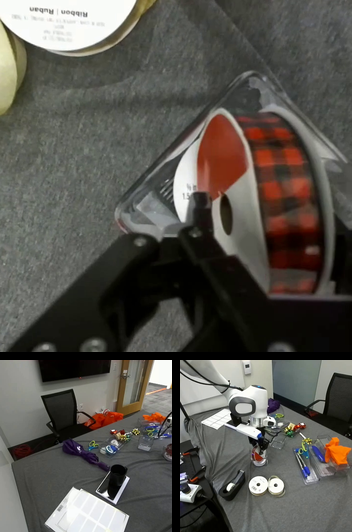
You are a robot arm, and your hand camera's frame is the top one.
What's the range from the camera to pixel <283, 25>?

Roughly 23.1 cm

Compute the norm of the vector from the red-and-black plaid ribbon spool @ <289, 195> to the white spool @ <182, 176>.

Roughly 8.8 cm

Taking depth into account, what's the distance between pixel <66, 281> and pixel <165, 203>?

Roughly 10.1 cm

